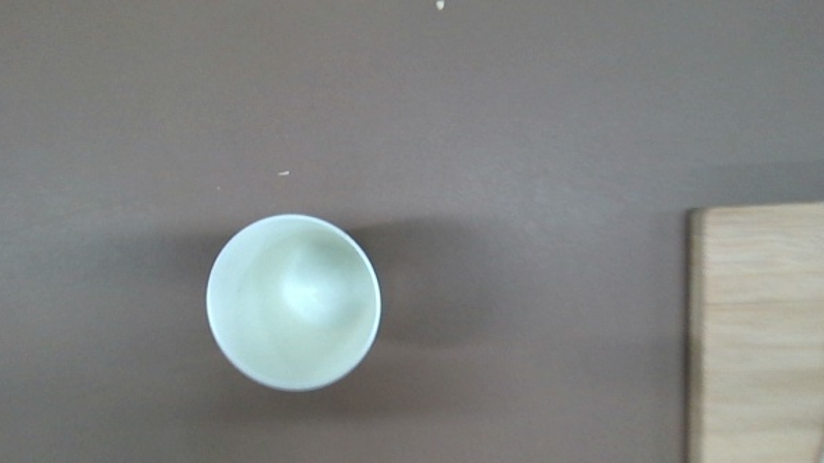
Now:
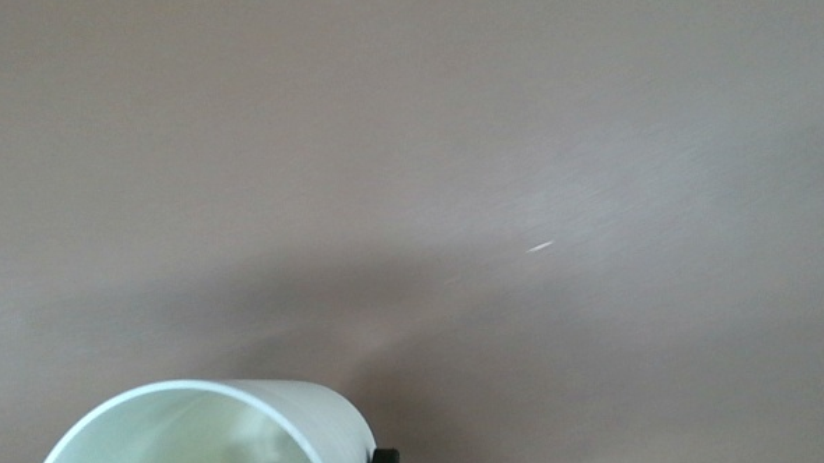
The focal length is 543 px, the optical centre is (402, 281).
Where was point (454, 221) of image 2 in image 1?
[227, 143]
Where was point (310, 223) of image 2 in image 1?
[122, 128]
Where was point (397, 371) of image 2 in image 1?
[172, 248]
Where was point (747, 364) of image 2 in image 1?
[417, 278]
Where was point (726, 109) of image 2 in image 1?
[429, 93]
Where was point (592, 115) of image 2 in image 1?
[336, 80]
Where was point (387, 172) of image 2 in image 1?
[183, 98]
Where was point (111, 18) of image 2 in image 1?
out of view
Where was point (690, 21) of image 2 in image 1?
[414, 24]
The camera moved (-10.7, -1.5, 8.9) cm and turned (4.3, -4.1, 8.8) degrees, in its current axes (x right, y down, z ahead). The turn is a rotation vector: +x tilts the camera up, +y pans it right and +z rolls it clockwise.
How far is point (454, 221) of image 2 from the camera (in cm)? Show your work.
Same point in image 1: (227, 143)
Lens distortion: small
With the camera's turn undone = (227, 143) rotated by (-4.3, 4.1, -8.8) degrees = (256, 212)
Parallax in x = 256 - 454 = -198 px
Pixels from centre = 256 - 402 = -146 px
Depth = (focal length · move right - pixels from centre · move ahead) / parallax = (543 · (-10.7) - (-146) · 8.9) / (-198) = (-5810.1 - (-1299.4)) / (-198) = -4510.7 / (-198) = 22.8 cm
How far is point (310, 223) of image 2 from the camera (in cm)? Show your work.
Same point in image 1: (122, 128)
Lens distortion: small
With the camera's turn undone = (122, 128) rotated by (-4.3, 4.1, -8.8) degrees = (157, 215)
Parallax in x = 157 - 310 = -153 px
Pixels from centre = 157 - 402 = -245 px
Depth = (focal length · move right - pixels from centre · move ahead) / parallax = (543 · (-10.7) - (-245) · 8.9) / (-153) = (-5810.1 - (-2180.5)) / (-153) = -3629.6 / (-153) = 23.7 cm
